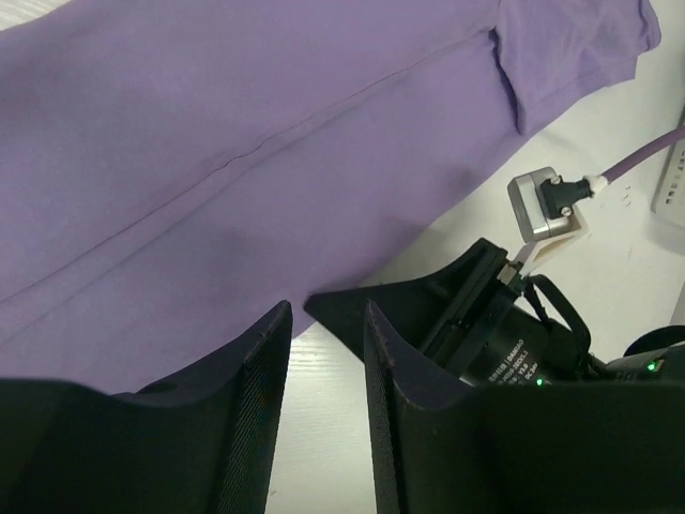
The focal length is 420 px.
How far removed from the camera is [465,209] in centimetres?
36.2

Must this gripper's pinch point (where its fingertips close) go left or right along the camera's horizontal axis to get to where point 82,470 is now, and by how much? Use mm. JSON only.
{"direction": "left", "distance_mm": 17}

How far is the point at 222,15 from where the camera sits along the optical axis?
8.78 inches

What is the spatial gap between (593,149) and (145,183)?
1.460 feet

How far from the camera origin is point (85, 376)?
0.758 feet

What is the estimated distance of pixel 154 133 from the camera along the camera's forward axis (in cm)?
22.0

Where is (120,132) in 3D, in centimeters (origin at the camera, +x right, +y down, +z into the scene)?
(-11.3, -6.5, 21.1)

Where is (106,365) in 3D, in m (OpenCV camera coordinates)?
(-0.134, 0.059, 0.236)

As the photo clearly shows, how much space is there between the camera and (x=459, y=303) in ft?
0.767

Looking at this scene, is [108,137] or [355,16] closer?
[108,137]

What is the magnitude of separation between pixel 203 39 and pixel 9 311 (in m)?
0.169

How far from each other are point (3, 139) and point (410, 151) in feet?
0.792

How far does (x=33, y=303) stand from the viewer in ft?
0.687

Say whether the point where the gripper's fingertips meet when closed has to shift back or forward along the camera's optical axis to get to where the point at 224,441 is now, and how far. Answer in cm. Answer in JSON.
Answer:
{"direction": "back", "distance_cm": 8.3}

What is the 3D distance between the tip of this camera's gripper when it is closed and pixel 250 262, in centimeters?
13.0

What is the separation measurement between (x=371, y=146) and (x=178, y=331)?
0.177 meters

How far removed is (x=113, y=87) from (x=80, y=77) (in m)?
0.014

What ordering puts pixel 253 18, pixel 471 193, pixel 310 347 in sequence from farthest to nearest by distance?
pixel 471 193 > pixel 310 347 > pixel 253 18

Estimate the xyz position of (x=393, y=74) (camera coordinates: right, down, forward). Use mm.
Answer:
(35, -129, 290)

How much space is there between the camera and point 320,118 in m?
0.269

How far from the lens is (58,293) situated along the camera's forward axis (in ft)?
0.702

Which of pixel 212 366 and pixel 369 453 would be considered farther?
pixel 369 453

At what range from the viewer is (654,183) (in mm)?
548

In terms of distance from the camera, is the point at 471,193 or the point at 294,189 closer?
the point at 294,189

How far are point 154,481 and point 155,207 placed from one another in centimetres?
20.4

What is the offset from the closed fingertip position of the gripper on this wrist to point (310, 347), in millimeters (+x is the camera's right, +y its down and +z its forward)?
(-17, 47, 161)

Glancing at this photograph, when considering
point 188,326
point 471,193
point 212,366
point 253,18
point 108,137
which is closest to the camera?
point 212,366
